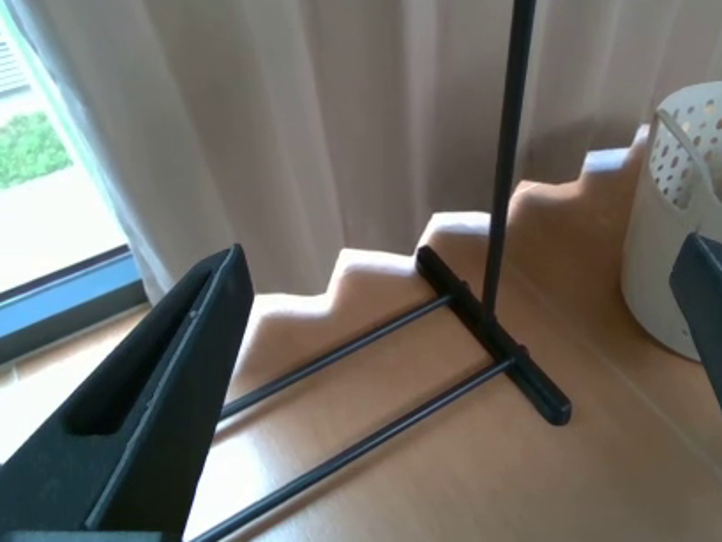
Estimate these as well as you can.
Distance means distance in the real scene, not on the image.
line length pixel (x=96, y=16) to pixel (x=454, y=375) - 664 mm.
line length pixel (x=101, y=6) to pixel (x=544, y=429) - 752 mm.
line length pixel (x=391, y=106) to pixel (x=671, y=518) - 678 mm.
